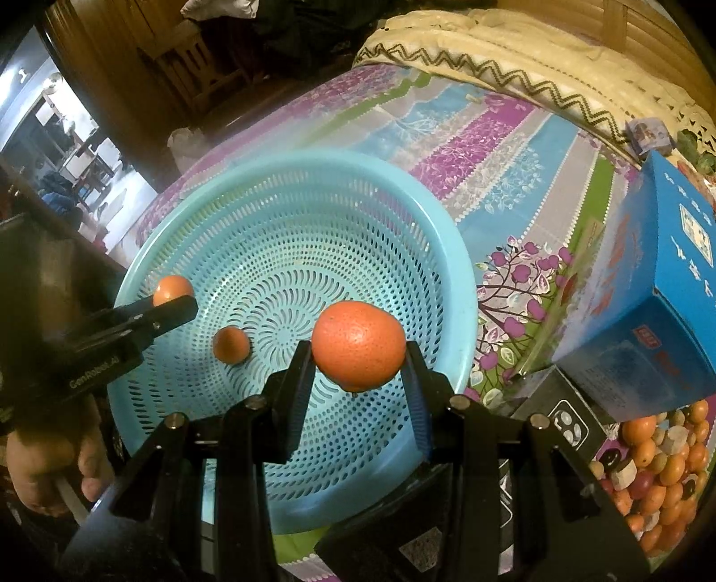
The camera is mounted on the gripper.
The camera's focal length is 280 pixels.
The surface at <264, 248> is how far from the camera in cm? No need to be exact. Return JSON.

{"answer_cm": 34}

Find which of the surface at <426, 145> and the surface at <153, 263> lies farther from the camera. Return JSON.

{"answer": "surface at <426, 145>"}

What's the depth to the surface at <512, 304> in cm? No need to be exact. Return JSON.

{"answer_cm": 25}

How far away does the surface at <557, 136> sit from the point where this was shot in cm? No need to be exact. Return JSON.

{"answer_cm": 35}

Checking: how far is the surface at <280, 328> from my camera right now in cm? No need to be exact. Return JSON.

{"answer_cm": 29}

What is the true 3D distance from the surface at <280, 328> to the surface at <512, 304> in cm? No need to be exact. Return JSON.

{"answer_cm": 25}

